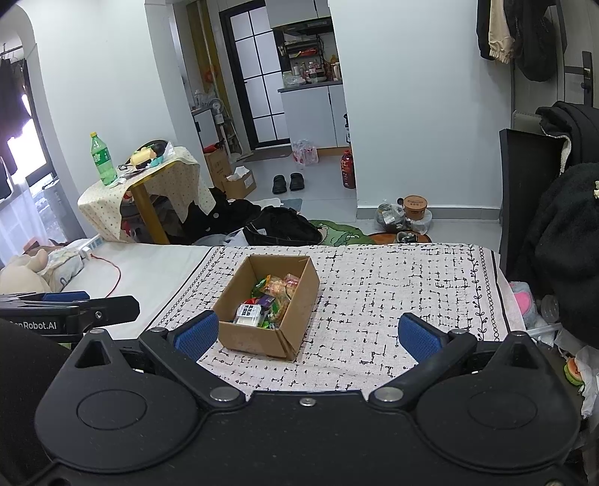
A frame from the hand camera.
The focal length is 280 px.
How broad is the cardboard box at <281, 343>? Tell me briefly. Just about 0.185 m.
How far from the black bag at <285, 228> is the green bottle at <103, 161>? Tell me briefly. Around 0.958 m.
